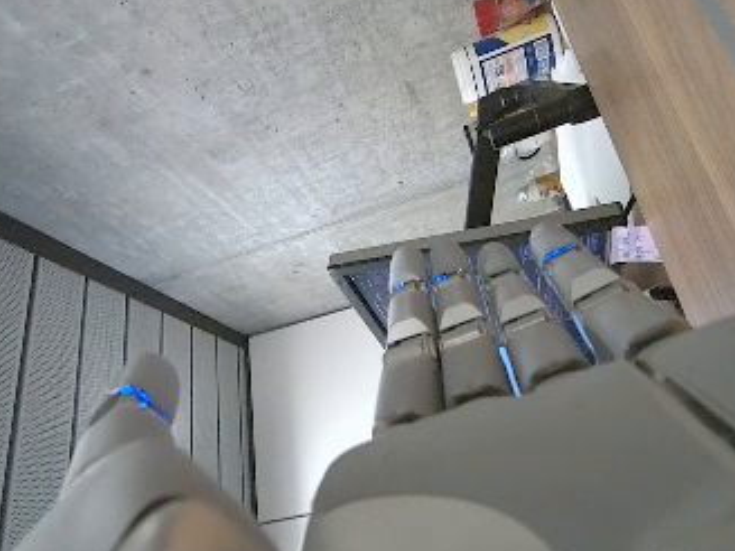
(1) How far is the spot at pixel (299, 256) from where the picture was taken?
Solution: Roughly 201 cm from the viewpoint.
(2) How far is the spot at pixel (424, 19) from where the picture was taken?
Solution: Roughly 117 cm from the viewpoint.
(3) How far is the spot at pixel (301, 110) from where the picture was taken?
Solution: Roughly 136 cm from the viewpoint.
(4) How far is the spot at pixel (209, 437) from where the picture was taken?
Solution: Roughly 216 cm from the viewpoint.
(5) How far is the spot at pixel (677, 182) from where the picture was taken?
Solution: Roughly 43 cm from the viewpoint.
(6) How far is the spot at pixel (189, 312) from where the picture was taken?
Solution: Roughly 226 cm from the viewpoint.
